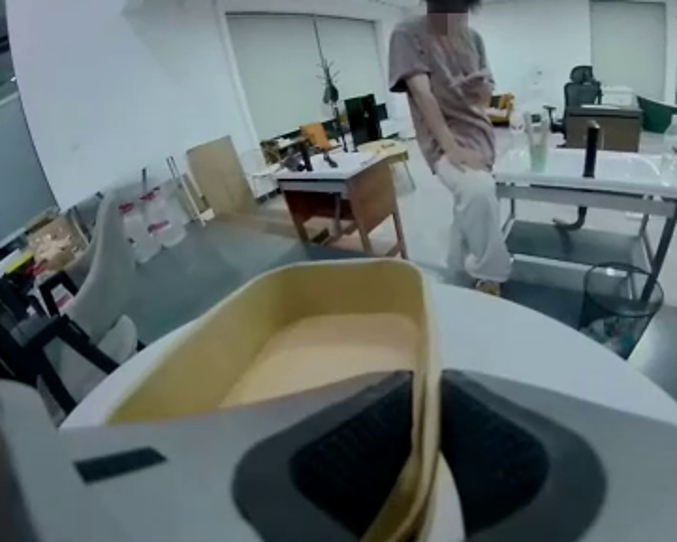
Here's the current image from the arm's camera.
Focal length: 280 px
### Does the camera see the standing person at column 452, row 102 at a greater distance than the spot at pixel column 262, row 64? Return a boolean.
False

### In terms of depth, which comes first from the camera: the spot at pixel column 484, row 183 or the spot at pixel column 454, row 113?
The spot at pixel column 484, row 183.

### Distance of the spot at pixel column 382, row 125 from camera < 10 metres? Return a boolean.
True

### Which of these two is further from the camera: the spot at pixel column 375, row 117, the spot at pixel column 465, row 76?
The spot at pixel column 375, row 117.

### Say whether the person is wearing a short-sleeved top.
Yes, the person's top has short sleeves.

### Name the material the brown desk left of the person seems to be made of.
Wood

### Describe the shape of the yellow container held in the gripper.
Rectangular with rounded corners

